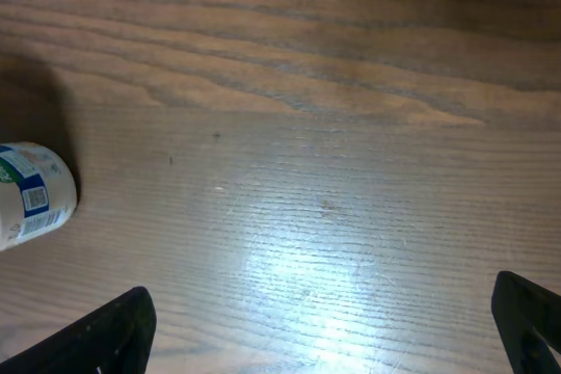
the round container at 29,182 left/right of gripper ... left
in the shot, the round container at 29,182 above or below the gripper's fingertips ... above
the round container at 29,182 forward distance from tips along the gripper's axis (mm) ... 116
